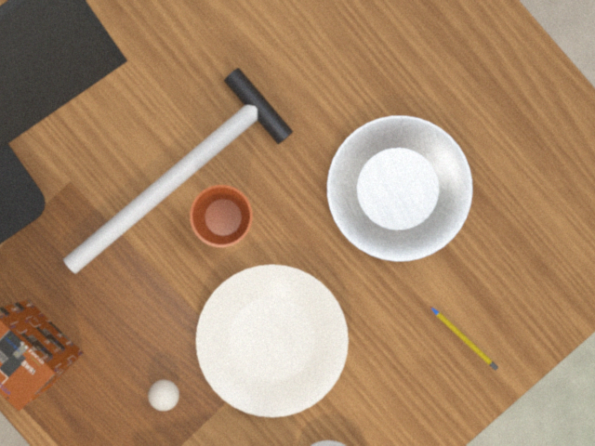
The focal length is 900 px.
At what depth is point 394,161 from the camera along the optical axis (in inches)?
47.29

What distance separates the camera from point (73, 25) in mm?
848

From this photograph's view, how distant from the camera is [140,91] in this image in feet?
3.899

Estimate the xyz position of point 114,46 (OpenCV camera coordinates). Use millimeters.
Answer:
(-204, -196, 1002)

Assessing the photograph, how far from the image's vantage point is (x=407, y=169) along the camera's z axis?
1202mm

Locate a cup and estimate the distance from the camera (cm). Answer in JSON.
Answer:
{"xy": [220, 216], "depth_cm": 118.8}

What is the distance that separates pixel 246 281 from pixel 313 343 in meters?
0.122

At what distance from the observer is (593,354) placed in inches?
79.58

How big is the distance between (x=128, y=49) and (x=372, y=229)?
0.400 metres

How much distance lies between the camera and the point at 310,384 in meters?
1.181

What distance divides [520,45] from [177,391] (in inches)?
25.30

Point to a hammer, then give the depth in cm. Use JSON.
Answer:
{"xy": [187, 166], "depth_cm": 116.5}

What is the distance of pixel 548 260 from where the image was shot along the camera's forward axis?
121.4cm

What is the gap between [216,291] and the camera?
1.167m

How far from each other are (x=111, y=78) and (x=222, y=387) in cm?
43.2

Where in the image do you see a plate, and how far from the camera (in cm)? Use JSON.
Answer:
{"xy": [400, 188], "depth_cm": 120.1}

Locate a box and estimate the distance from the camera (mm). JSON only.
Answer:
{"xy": [19, 351], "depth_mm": 1002}

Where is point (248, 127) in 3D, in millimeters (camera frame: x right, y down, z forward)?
(-65, -126, 1195)
